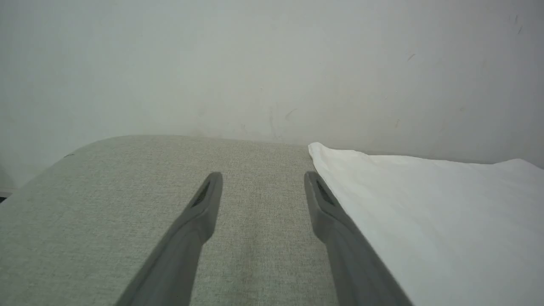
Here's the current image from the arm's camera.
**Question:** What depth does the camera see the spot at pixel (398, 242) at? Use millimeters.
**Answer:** The spot at pixel (398, 242) sits about 157 mm away.

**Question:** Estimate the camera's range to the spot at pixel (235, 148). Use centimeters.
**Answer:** It's roughly 28.7 cm from the lens.

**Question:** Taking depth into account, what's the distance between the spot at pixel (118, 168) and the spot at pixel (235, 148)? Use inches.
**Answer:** About 5.5 in, straight-line.

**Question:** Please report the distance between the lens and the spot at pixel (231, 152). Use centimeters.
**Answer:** It's roughly 27.8 cm from the lens.

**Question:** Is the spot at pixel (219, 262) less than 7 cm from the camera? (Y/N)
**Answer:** N

